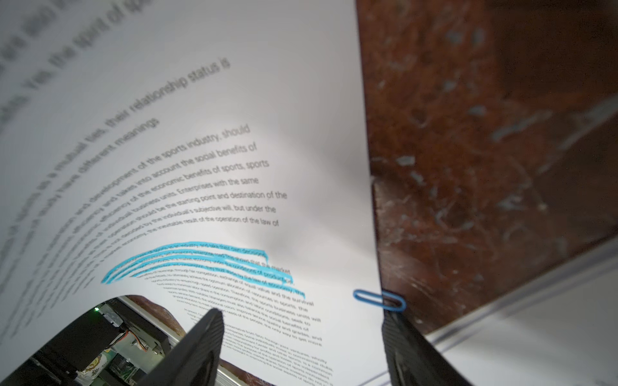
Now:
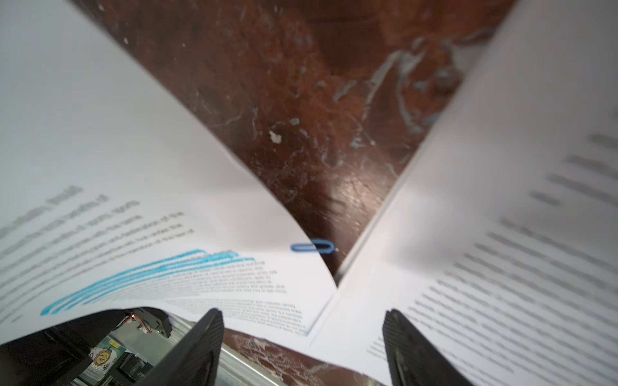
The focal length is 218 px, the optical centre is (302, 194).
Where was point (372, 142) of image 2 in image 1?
[542, 205]
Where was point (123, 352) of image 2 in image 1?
[114, 356]
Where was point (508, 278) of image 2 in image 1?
out of view
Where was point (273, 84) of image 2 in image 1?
[385, 103]
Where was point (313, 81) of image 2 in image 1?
[463, 106]
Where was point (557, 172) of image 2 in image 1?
out of view
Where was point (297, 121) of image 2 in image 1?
[412, 160]
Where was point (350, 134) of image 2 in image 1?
[504, 190]
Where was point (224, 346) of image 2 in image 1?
[230, 378]
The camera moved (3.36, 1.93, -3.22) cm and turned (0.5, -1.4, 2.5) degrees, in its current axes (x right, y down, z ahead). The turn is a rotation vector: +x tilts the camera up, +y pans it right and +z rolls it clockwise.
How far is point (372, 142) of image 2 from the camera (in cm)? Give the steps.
Match in image 1: (542, 205)
Lens distortion: small
With the camera's turn undone = (542, 205) rotated by (-0.5, 1.4, -2.5) degrees = (554, 196)
Parallax in x = 554 - 372 = 182 px
Pixels from centre = 554 - 302 = 252 px
Depth = (focal length · move right - pixels from centre · move ahead) / parallax = (218 · 3.36 - 252 · (-3.22)) / 182 = (732.48 - (-811.44)) / 182 = 1543.92 / 182 = 8.5 cm
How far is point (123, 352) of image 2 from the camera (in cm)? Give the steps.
Match in image 1: (114, 356)
Lens distortion: small, but non-square pixels can throw off triangulation
Depth by eye ≈ 70.5 cm
